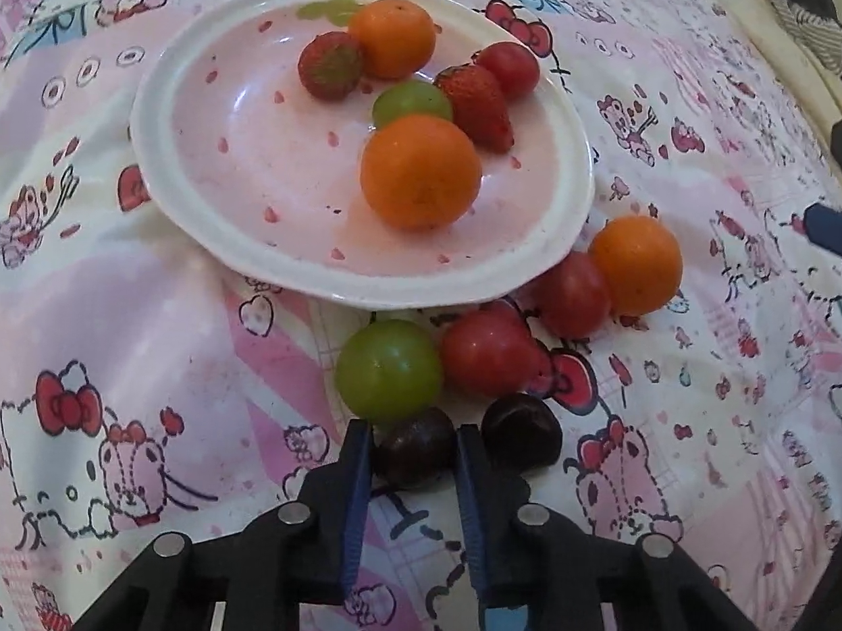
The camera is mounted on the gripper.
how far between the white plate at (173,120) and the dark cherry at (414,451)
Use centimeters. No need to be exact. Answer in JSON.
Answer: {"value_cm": 15}
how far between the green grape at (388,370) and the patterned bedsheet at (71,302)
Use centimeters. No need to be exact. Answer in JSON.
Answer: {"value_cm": 10}
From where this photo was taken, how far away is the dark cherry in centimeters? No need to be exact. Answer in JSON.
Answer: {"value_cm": 11}
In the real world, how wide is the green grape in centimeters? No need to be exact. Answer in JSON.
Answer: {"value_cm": 3}
